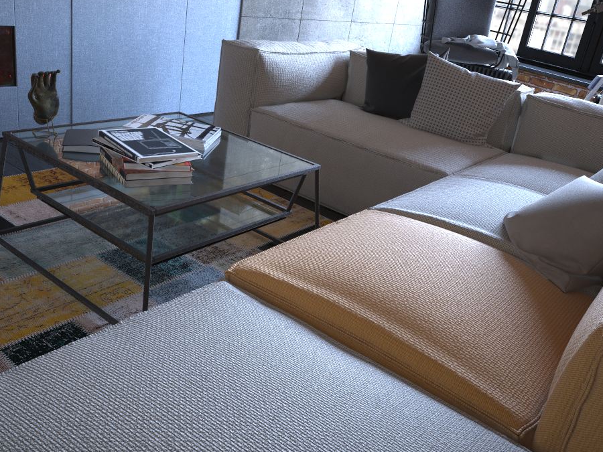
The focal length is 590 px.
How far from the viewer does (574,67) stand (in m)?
5.35

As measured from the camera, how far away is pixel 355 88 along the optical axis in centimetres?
341

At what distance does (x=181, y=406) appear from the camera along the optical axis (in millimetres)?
932

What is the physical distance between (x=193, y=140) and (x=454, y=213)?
0.93 m

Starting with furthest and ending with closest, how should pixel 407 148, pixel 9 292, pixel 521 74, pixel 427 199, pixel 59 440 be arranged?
pixel 521 74 → pixel 407 148 → pixel 427 199 → pixel 9 292 → pixel 59 440

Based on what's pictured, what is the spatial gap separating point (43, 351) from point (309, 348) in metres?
0.83

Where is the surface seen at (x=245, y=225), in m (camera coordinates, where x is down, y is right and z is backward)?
(0.00, -0.19, -2.02)

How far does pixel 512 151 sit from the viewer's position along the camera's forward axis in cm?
301

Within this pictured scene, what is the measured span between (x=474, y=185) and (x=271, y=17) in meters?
2.65

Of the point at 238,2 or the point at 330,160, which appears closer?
the point at 330,160

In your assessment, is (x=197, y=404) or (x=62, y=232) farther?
(x=62, y=232)

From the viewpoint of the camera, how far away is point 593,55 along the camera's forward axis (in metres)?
5.21

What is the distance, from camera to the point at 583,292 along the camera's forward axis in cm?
159

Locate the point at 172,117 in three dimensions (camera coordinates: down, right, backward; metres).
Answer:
(-0.44, -0.53, -2.43)

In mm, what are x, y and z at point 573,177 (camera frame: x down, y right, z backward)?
(-205, 1136, -2485)

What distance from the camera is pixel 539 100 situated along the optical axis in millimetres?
2874

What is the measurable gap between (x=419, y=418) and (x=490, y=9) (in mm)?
4074

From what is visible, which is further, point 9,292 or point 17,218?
point 17,218

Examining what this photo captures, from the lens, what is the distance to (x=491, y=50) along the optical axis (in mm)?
4329

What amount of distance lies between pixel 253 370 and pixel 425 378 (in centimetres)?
36

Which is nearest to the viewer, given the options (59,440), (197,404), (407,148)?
(59,440)

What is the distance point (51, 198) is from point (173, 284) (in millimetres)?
516

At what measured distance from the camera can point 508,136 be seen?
304cm
